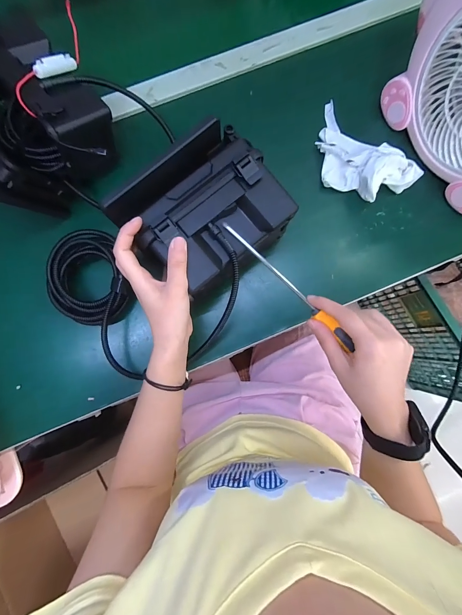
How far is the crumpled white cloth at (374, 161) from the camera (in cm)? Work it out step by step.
Endpoints: (324, 106), (421, 176)
Real size ≈ 17.7 cm
Size in the image = √((421 - 324)² + (176 - 106)²) = 120 px
Focal length ≈ 280 px
Distance = focal length × real size / size in the image = 280 × 17.7 / 120 = 41.3 cm
